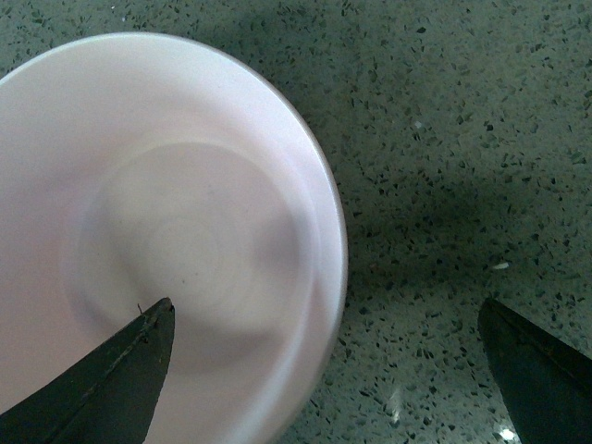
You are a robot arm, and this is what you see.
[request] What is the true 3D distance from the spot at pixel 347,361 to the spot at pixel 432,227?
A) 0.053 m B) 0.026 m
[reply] A) 0.053 m
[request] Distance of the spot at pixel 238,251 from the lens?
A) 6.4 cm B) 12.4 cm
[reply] B) 12.4 cm
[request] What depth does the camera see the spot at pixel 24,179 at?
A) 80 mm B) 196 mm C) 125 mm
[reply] C) 125 mm
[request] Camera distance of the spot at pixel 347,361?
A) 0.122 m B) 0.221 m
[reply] A) 0.122 m
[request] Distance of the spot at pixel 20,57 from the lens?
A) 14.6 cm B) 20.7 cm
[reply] A) 14.6 cm
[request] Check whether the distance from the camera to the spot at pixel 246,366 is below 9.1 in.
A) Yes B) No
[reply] A) Yes
